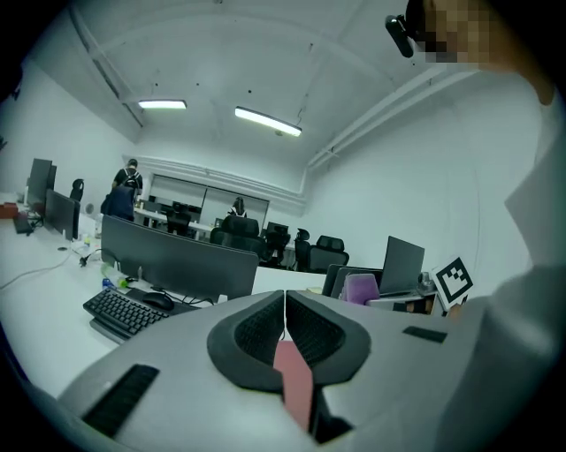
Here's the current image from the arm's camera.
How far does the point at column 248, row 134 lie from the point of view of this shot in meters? 2.93
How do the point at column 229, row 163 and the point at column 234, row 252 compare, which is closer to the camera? point at column 234, row 252
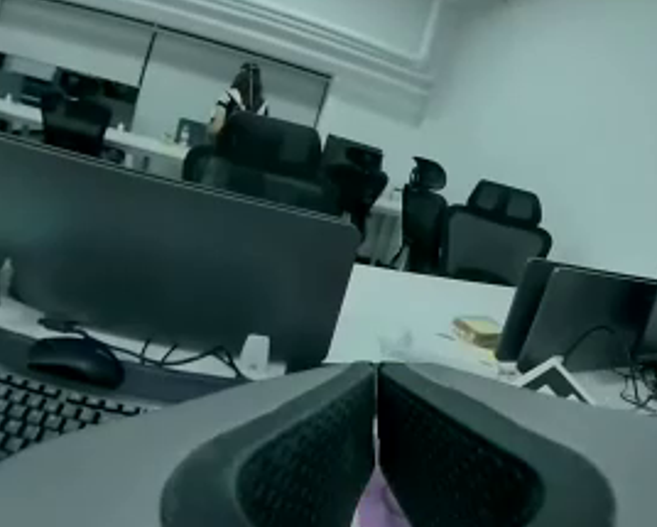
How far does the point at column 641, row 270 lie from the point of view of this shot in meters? 1.31
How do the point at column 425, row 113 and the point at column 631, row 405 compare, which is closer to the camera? point at column 631, row 405
